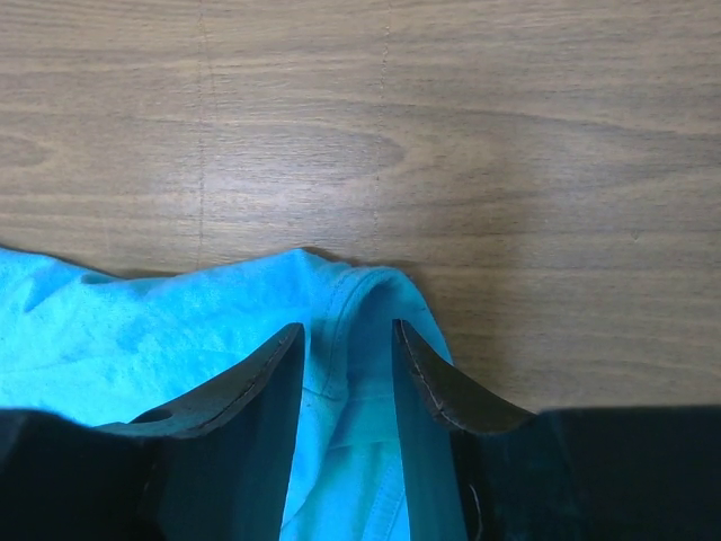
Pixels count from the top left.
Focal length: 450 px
- spatial distance the spot at pixel (611, 294) to the shirt at (168, 326): 16.0 cm.
- depth of the shirt at (168, 326): 17.5 cm.
- depth separation the spot at pixel (254, 440) to the spot at pixel (545, 310): 6.8 cm.
- the spot at pixel (647, 167) / the spot at pixel (415, 141) distance: 7.0 cm.
